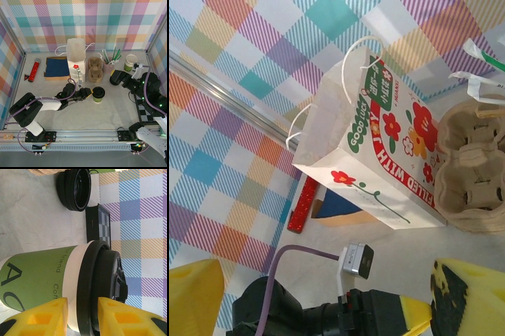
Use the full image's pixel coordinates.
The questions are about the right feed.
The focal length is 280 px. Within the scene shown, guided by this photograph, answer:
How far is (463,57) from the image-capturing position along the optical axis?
1.999ft

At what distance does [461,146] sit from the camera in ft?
1.559

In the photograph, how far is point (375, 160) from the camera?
1.262ft

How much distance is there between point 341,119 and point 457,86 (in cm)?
31.4

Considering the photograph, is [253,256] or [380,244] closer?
[380,244]

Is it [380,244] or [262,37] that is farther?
[262,37]

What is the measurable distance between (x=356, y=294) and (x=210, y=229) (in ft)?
1.994

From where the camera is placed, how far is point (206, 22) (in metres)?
0.680

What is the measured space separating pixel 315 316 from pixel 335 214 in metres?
0.339

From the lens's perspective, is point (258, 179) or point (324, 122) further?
point (258, 179)

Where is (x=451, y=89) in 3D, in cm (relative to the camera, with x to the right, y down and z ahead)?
(26.7, -18.4, 65.6)

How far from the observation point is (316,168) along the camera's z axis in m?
0.409

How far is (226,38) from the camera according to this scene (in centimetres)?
71.0

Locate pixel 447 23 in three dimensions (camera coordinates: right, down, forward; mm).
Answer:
(220, -288, 557)

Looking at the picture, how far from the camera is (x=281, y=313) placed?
11.85 inches

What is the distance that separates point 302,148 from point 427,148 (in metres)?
0.218

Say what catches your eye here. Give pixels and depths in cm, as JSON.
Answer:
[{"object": "bag", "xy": [381, 139], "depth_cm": 39.6}]

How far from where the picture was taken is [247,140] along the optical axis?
93.7cm
